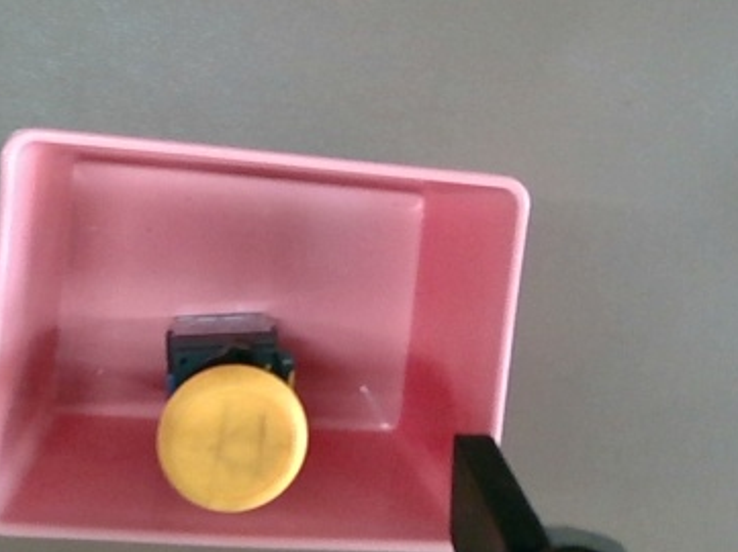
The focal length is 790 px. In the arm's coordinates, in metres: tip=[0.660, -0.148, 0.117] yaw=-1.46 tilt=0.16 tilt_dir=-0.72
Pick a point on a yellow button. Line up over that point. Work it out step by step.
Yellow button: pixel (236, 432)
Spot straight below the gripper: (217, 392)
Offset right in the picture ≈ 0.005 m
Offset up in the picture ≈ -0.010 m
Picture right, in the arm's axes = (cos(yaw), sin(yaw)) = (cos(-1.46), sin(-1.46)) = (0.111, -0.994)
Picture up, in the arm's axes = (-sin(yaw), cos(yaw)) = (0.994, 0.111)
Move = offset right * picture right + offset up * picture up = 0.005 * (0.111, -0.994) + (-0.010) * (0.994, 0.111) = (-0.009, -0.006) m
Target = tip + move = (0.660, -0.148) + (-0.009, -0.006) = (0.651, -0.154) m
Length of the move = sqrt((-0.009)^2 + (-0.006)^2) = 0.011 m
Lined up already (within 0.02 m)? 0.011 < 0.02, so yes
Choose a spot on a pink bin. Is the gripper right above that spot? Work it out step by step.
Pink bin: pixel (385, 264)
Spot straight below the gripper: (217, 392)
Offset right in the picture ≈ 0.066 m
Offset up in the picture ≈ 0.021 m
Picture right, in the arm's axes = (cos(yaw), sin(yaw)) = (cos(-1.46), sin(-1.46)) = (0.111, -0.994)
Picture up, in the arm's axes = (-sin(yaw), cos(yaw)) = (0.994, 0.111)
Move = offset right * picture right + offset up * picture up = 0.066 * (0.111, -0.994) + 0.021 * (0.994, 0.111) = (0.028, -0.063) m
Target = tip + move = (0.660, -0.148) + (0.028, -0.063) = (0.688, -0.211) m
Length of the move = sqrt(0.028^2 + (-0.063)^2) = 0.069 m
Lined up (within 0.02 m)? 0.069 >= 0.02, so no
